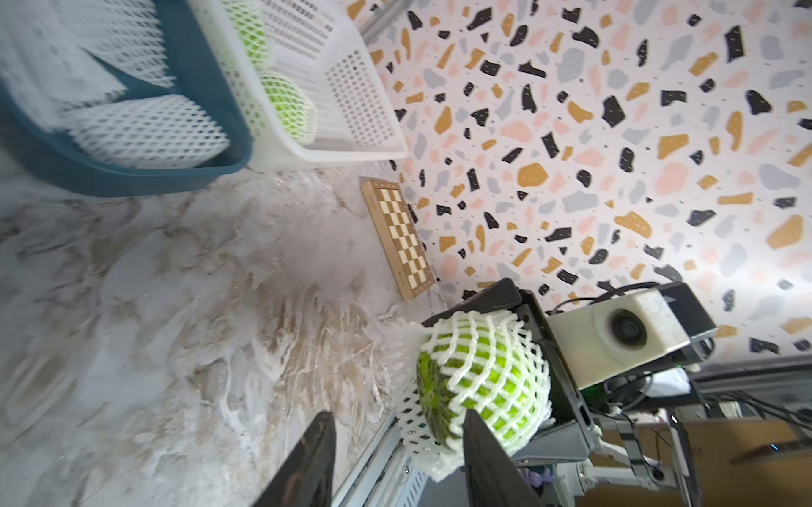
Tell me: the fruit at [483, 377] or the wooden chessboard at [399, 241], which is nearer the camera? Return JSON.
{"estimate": "fruit"}
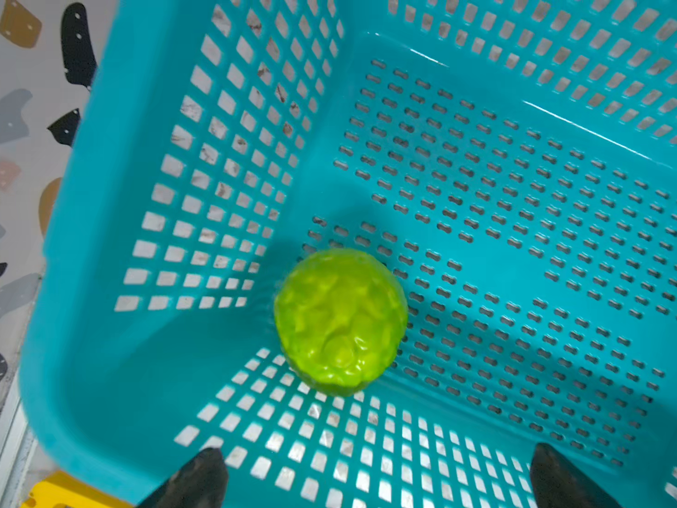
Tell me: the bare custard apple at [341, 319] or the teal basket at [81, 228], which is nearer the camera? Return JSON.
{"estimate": "teal basket"}
